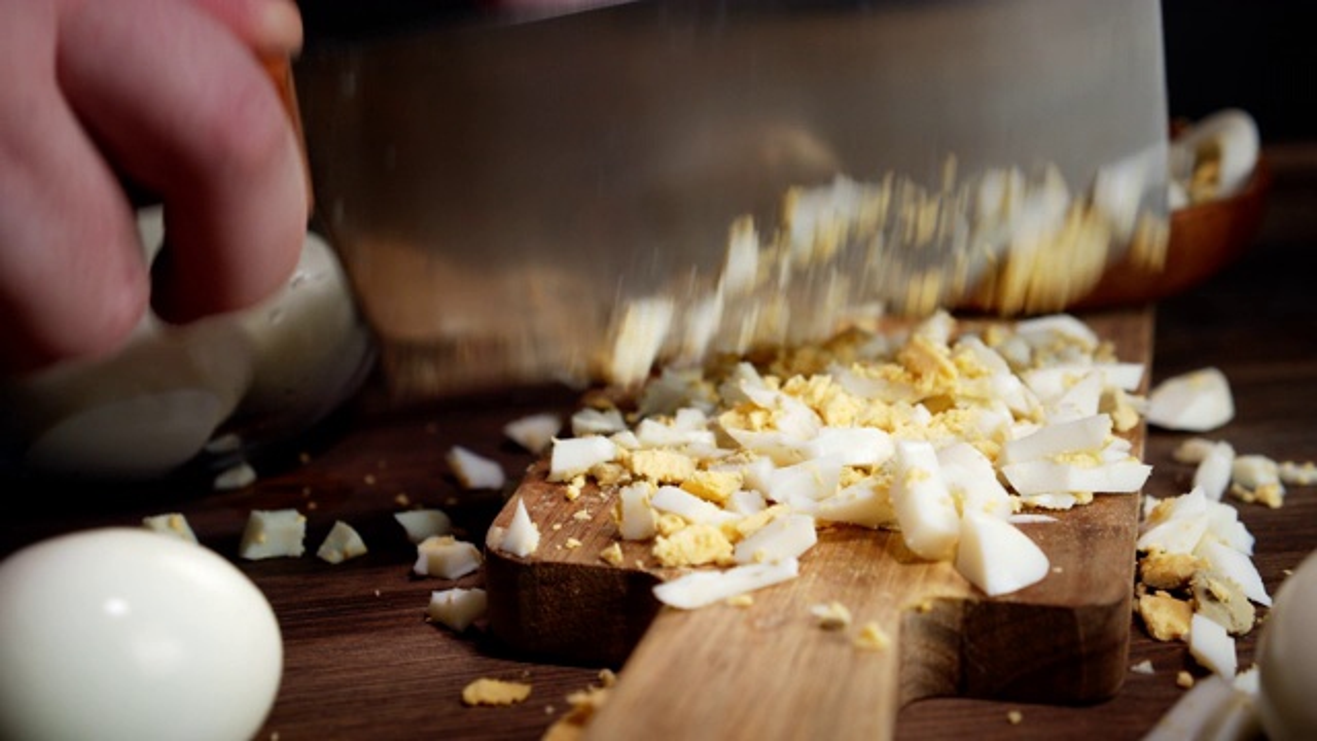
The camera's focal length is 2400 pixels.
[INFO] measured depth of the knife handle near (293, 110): 51.2 cm
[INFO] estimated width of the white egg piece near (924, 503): 1.1 cm
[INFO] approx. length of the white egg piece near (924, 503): 2.4 cm
